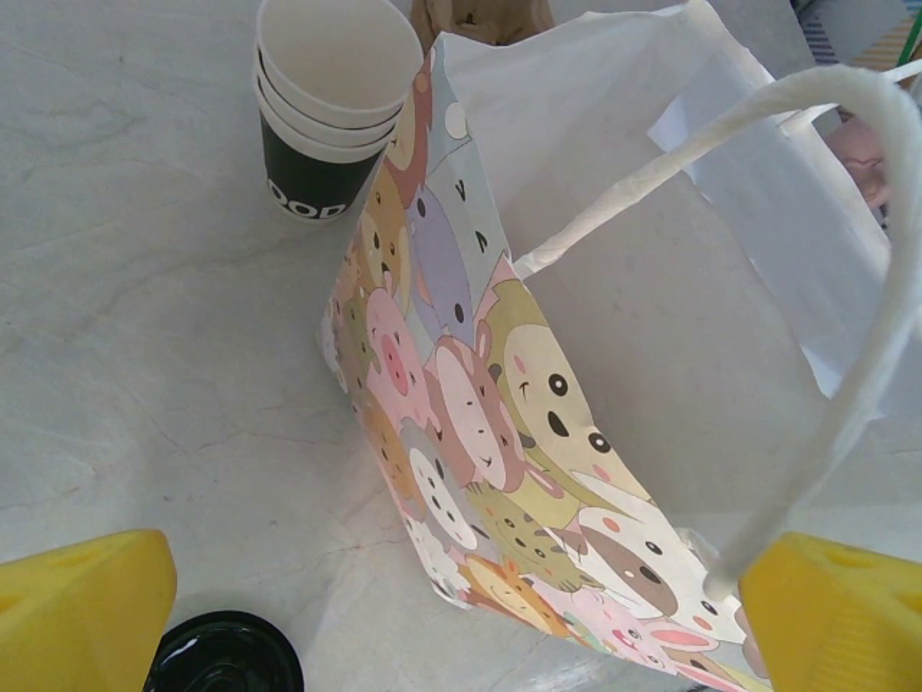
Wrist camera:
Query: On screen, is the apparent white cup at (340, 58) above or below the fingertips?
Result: Above.
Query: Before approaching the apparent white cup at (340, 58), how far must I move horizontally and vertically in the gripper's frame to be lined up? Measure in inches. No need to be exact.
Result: Left 2 in; up 3 in.
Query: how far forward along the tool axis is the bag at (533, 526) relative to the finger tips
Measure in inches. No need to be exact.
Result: About 3 in.
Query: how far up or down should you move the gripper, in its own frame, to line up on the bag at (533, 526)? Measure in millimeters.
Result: Down 62 mm.
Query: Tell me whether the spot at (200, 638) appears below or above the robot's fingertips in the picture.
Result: Below.
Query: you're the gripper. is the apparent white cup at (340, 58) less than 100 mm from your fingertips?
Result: No.
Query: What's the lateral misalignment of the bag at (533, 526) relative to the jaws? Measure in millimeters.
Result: Right 26 mm.
